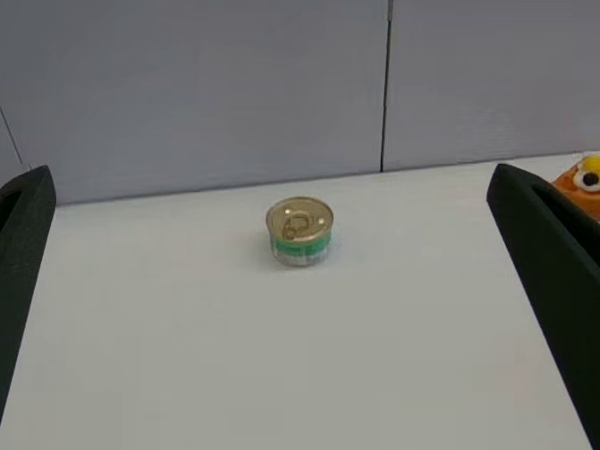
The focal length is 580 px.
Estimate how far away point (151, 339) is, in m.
0.513
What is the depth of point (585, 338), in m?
0.091
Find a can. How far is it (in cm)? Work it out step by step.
Location: (301, 218)
Edges: (299, 197), (299, 266)
Apparent size = 266 - 197 = 69 px
True size ~ 7.0 cm
Depth = focal length * true size / apparent size = 580 * 7.0 / 69 = 58.8 cm
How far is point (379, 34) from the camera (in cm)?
56.1
